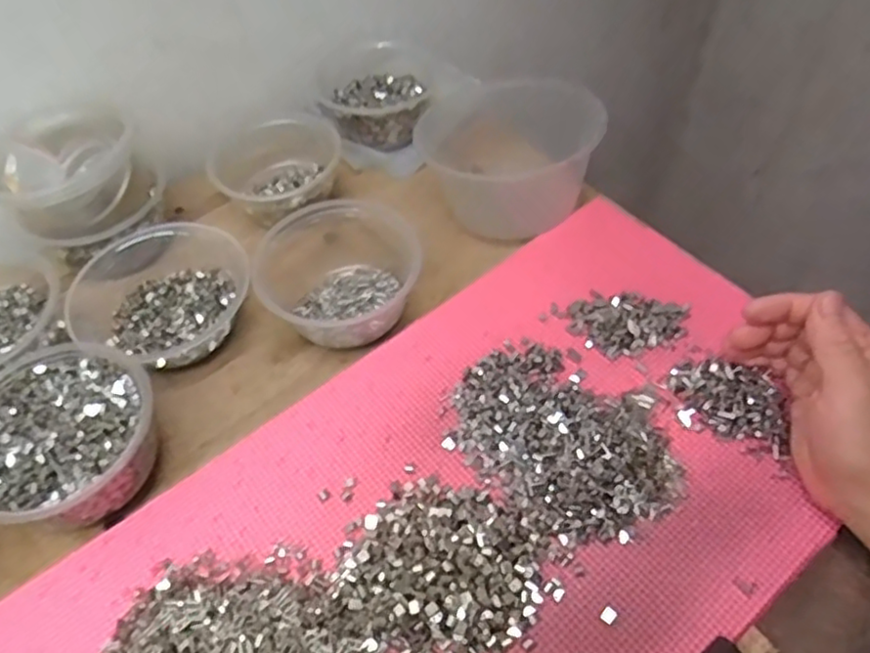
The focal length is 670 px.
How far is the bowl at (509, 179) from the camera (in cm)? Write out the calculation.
Edge pixels: (413, 132), (606, 132)
Actual size ≈ 16.0 cm
Apparent size = 606 - 413 = 193 px
Distance = focal length × actual size / apparent size = 670 × 16.0 / 193 = 55.5 cm
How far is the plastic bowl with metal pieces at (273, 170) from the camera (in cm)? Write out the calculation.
Edge pixels: (220, 192), (337, 132)
Actual size ≈ 11.2 cm
Apparent size = √((337 - 220)² + (192 - 132)²) = 131 px
Distance = focal length × actual size / apparent size = 670 × 11.2 / 131 = 57.3 cm
